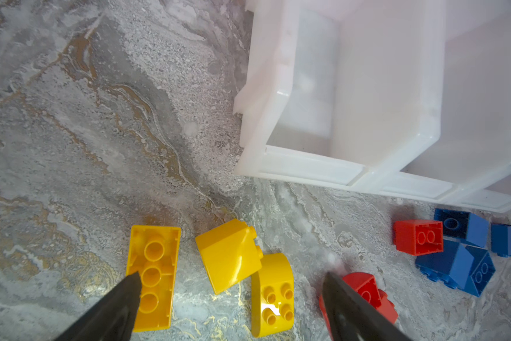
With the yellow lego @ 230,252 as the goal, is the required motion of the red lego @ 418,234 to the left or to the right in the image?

Left

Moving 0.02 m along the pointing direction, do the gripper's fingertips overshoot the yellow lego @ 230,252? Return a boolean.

False

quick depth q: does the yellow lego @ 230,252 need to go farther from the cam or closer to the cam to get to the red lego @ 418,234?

Farther

